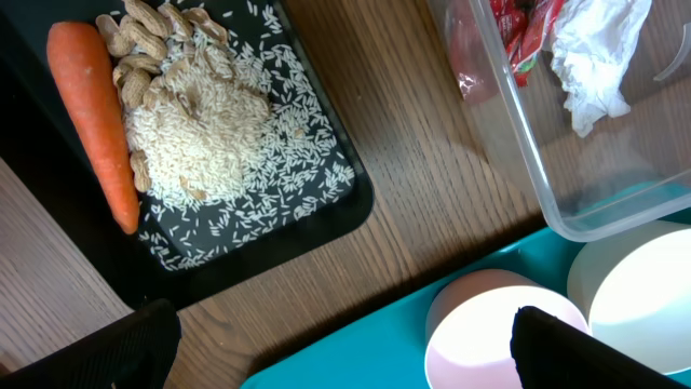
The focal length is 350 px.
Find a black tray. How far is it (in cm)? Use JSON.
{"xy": [41, 151], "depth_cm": 22.4}
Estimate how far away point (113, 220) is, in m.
0.25
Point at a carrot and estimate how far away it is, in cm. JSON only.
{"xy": [78, 53], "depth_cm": 19.7}
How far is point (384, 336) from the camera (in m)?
0.30
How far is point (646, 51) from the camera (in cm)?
23.6
